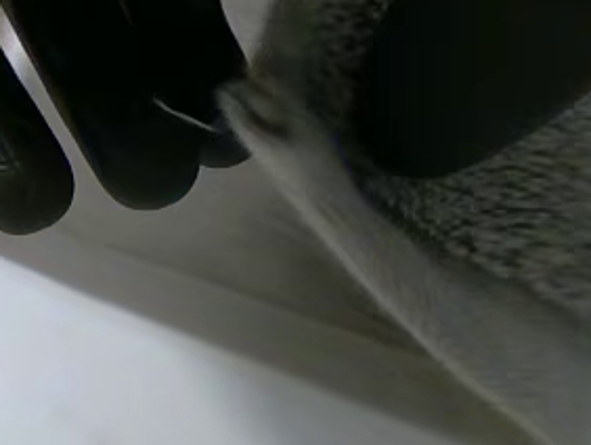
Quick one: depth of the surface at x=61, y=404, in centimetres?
29.3
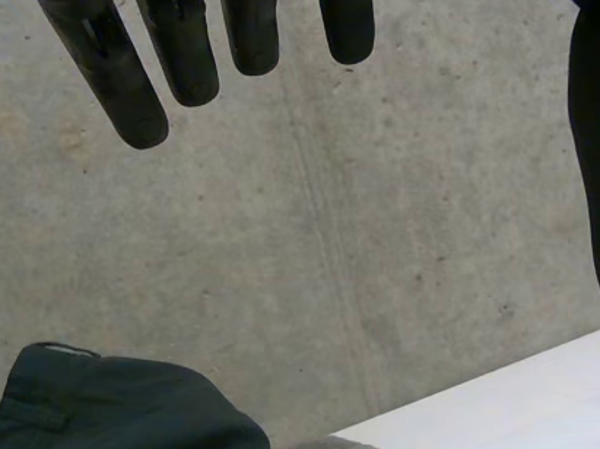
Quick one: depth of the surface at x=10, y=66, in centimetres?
63.5
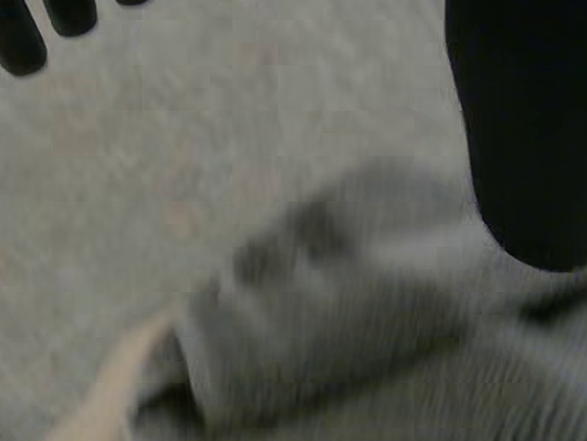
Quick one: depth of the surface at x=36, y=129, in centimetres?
45.9
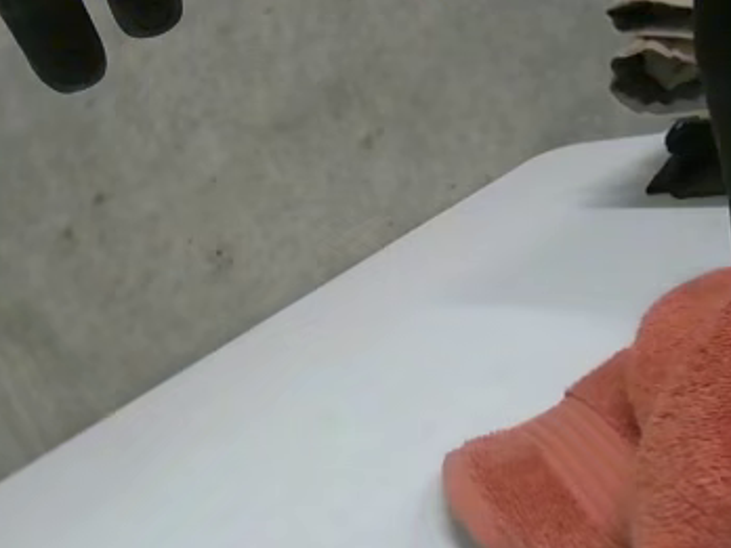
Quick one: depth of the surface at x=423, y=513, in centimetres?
38.3
